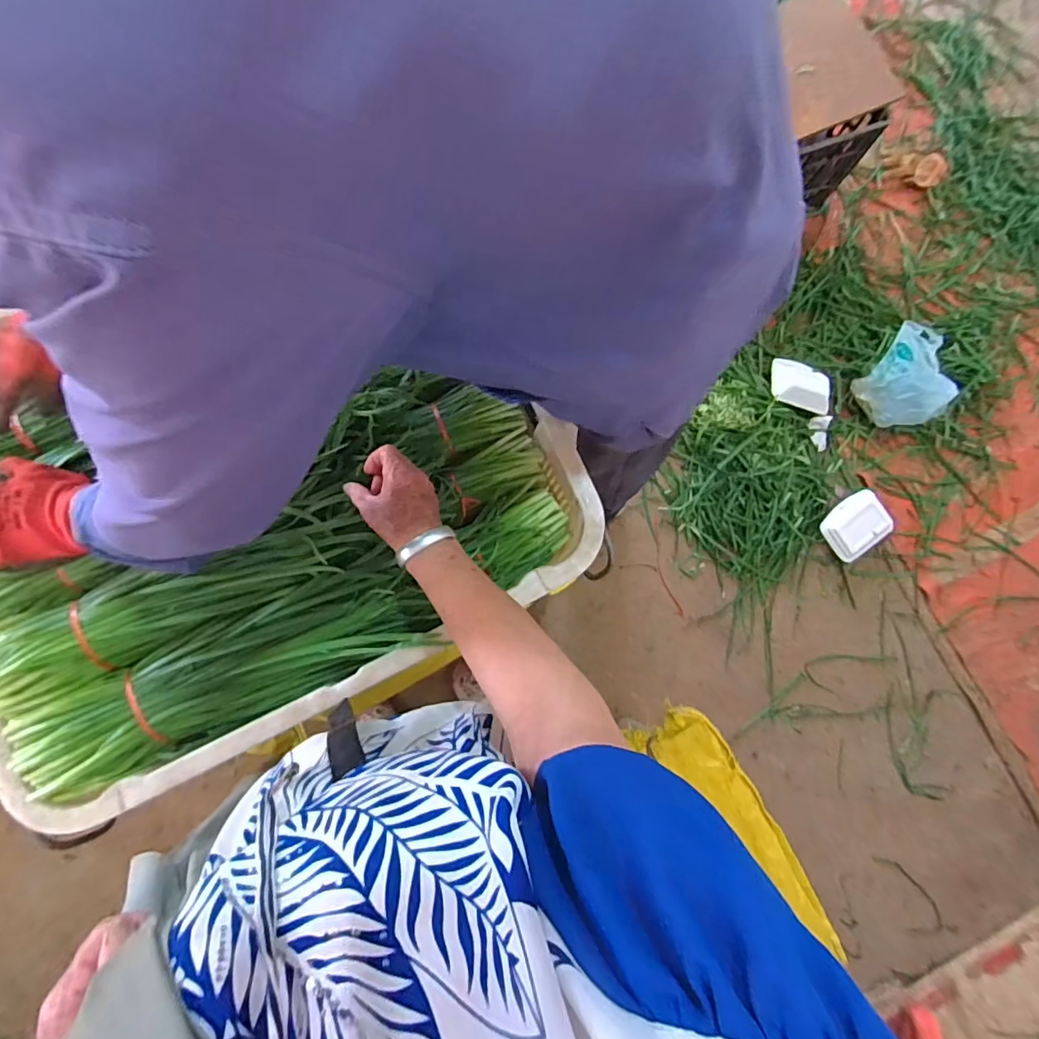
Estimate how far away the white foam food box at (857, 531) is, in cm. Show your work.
Edge pixels: (828, 546), (883, 505)
True size ≈ 16.8 cm
Apparent size = sqrt((883 - 828)^2 + (546 - 505)^2) = 69 px
Focal length ≈ 520 px
Depth = focal length * true size / apparent size = 520 * 16.8 / 69 = 126.6 cm
